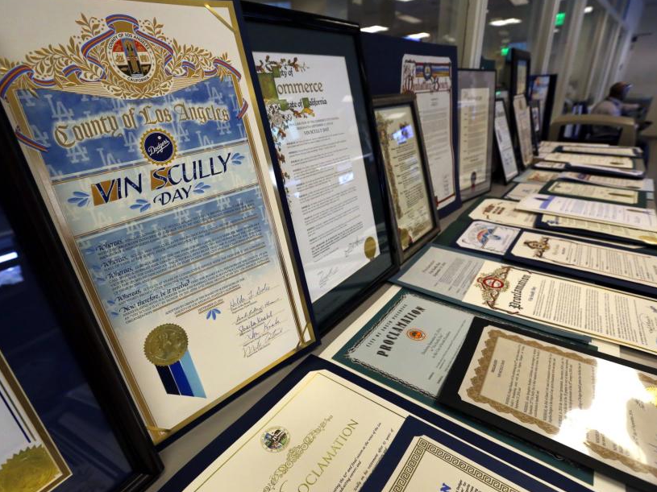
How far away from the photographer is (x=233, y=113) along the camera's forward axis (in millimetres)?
452

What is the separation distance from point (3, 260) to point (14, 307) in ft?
0.14

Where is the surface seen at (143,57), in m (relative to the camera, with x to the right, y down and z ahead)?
(-0.21, -0.21, 0.36)

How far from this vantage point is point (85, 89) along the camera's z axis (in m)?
0.33

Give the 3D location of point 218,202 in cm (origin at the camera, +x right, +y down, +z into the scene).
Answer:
(-15, -6, 44)

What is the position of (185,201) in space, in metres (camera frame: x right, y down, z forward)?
(-0.18, -0.05, 0.41)

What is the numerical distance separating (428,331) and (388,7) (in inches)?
52.9

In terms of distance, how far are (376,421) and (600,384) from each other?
0.33 m

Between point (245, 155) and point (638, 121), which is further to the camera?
point (638, 121)

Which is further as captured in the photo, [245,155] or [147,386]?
[245,155]

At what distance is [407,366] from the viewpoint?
55cm

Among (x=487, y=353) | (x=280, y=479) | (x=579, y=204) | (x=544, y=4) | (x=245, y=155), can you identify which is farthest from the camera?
(x=544, y=4)

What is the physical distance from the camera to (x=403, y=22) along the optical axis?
1422 millimetres

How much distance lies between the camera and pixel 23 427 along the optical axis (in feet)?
0.94

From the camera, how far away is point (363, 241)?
0.71 m

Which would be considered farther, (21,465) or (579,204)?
(579,204)

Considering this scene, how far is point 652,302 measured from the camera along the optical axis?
69cm

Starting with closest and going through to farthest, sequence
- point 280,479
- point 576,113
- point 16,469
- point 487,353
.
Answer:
point 16,469 → point 280,479 → point 487,353 → point 576,113

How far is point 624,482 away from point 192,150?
629mm

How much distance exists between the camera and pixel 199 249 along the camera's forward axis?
0.42m

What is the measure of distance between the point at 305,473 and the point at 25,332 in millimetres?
329

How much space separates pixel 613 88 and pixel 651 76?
4.06 meters

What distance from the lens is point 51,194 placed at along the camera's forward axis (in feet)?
1.03
